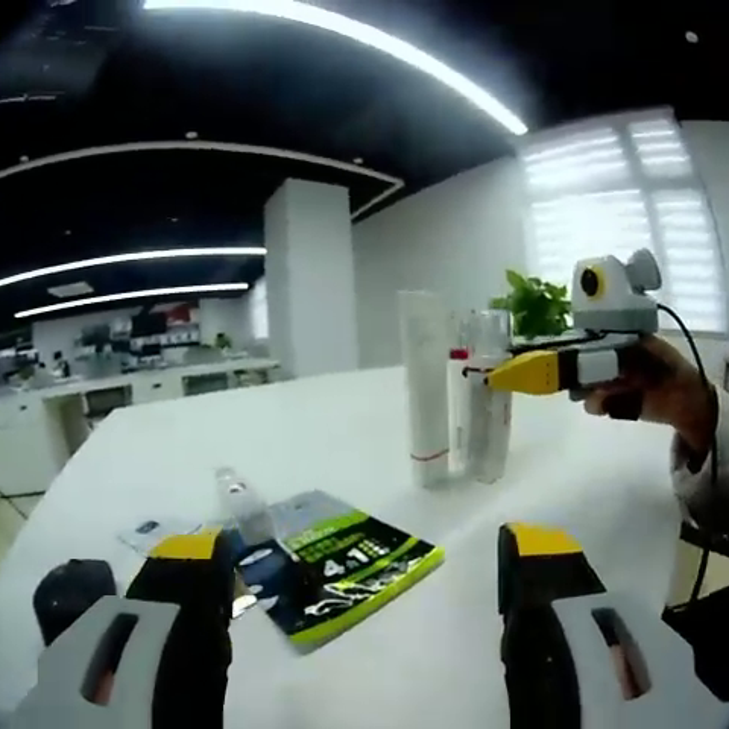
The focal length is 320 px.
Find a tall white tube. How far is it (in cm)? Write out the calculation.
Pixel: (424, 319)
Edge pixels: (422, 292), (432, 485)
Size in pixels = √((432 − 422)² + (485 − 292)²) = 193 px
Actual size ≈ 18.1 cm
Distance from the camera = focal length × actual size / size in pixels = 320 × 18.1 / 193 = 30.0 cm
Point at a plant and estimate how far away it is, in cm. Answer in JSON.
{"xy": [538, 304], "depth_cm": 93.8}
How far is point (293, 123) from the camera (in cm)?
192.4
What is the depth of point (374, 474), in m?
0.339
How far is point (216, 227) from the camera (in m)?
3.522
